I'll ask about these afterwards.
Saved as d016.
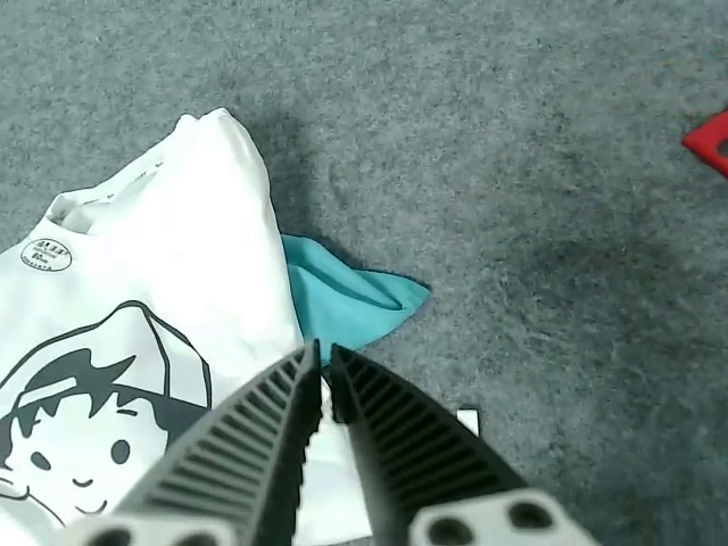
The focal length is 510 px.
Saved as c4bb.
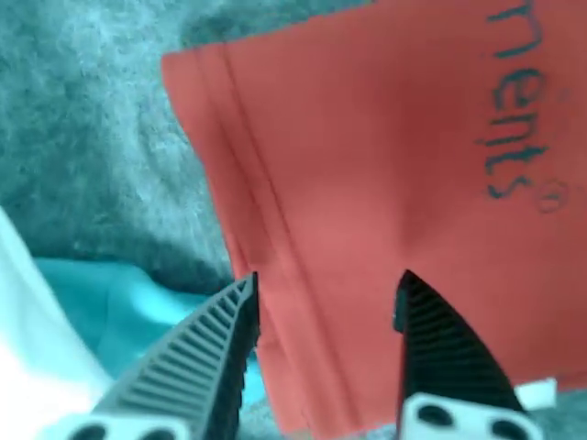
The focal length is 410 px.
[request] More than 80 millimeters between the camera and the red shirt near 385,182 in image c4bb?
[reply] Yep
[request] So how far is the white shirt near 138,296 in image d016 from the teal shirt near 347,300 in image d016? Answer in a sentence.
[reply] The vector from the white shirt near 138,296 in image d016 to the teal shirt near 347,300 in image d016 has a length of 114 millimeters.
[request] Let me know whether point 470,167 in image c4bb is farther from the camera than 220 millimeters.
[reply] Nope
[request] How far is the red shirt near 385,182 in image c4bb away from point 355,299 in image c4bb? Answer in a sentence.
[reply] The distance from the red shirt near 385,182 in image c4bb to point 355,299 in image c4bb is 40 millimeters.
